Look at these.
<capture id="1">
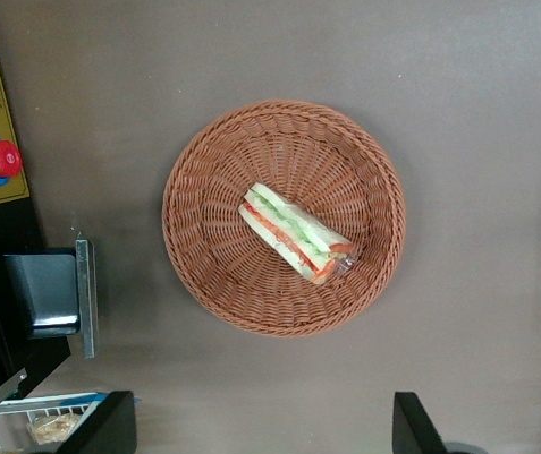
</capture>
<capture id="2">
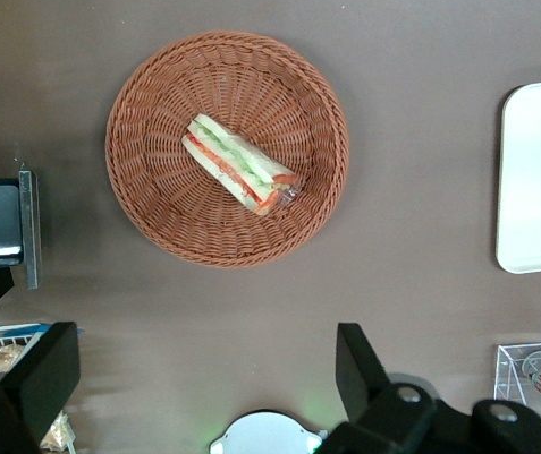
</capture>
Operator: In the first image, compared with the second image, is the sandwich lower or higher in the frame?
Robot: Lower.
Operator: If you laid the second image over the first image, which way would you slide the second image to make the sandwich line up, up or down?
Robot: Down.
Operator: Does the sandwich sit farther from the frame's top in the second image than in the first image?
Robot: No.
